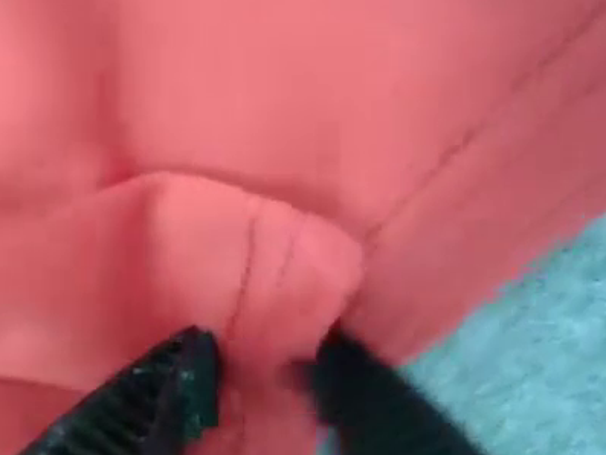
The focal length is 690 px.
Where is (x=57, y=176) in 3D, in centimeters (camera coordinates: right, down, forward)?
(-4.5, -0.9, 12.5)

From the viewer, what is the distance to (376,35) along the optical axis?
12.9cm

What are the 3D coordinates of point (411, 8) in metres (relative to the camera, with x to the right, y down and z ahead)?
(0.019, -0.039, 0.128)

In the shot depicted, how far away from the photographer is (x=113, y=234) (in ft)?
0.42

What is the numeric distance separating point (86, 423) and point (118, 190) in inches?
1.79

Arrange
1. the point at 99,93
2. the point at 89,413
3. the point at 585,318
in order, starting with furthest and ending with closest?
the point at 585,318 → the point at 99,93 → the point at 89,413

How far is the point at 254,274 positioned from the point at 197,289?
0.01 metres

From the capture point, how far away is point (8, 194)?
12.4cm

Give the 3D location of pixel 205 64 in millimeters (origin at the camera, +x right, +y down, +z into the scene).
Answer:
(-18, -29, 126)

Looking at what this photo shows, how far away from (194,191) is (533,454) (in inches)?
3.95

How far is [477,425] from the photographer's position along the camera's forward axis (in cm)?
15.6

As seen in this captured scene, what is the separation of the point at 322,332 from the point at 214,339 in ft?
0.07

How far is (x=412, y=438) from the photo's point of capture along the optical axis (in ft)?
0.33

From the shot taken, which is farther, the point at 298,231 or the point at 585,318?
the point at 585,318

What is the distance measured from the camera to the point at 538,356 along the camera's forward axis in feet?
0.50

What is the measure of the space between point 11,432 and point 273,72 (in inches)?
3.20

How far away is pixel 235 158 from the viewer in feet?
0.43

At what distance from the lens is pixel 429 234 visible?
0.14 meters

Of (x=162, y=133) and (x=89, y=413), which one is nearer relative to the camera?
(x=89, y=413)

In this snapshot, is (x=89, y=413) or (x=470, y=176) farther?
(x=470, y=176)

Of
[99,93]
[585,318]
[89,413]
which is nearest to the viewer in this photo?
[89,413]

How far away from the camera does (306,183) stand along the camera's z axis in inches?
5.30

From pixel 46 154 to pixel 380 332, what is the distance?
0.07 m
